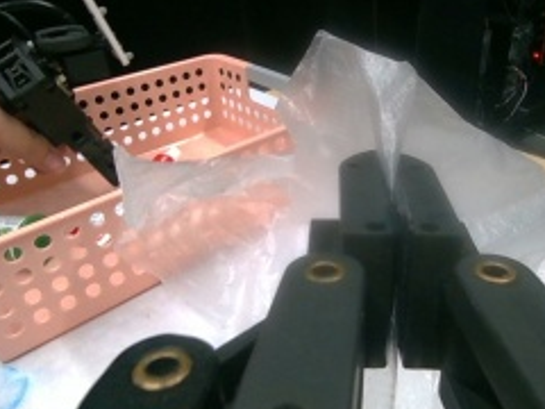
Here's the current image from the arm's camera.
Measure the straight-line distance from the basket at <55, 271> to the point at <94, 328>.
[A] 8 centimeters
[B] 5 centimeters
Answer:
[B]
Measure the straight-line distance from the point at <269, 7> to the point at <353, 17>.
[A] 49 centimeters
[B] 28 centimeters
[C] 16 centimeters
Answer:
[B]
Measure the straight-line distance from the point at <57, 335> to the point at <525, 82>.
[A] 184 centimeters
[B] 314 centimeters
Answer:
[A]
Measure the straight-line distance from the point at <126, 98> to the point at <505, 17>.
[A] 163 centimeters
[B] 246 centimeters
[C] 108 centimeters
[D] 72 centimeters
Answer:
[A]
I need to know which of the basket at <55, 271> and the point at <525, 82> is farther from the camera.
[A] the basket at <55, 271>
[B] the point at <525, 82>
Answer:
[B]
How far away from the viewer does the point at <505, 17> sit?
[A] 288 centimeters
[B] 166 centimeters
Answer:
[B]
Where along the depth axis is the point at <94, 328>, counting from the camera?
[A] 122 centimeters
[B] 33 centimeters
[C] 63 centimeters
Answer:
[B]
